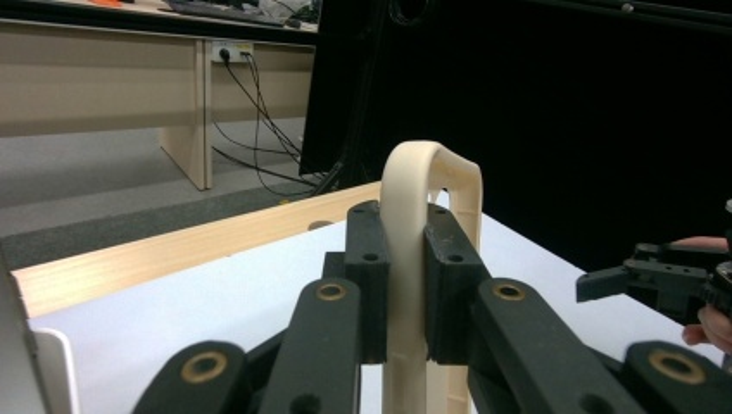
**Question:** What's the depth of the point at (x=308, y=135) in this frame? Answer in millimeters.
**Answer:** 1575 mm

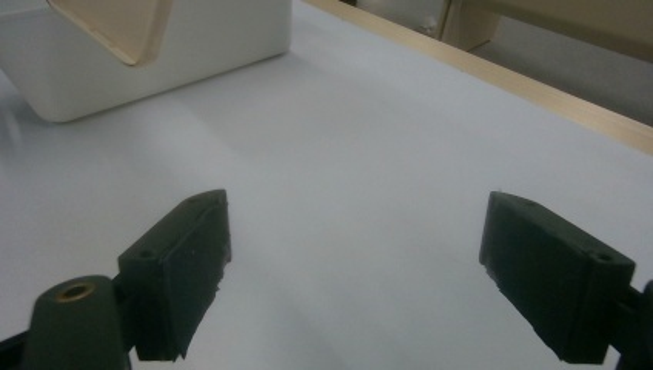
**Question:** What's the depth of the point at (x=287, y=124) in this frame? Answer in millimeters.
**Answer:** 307 mm

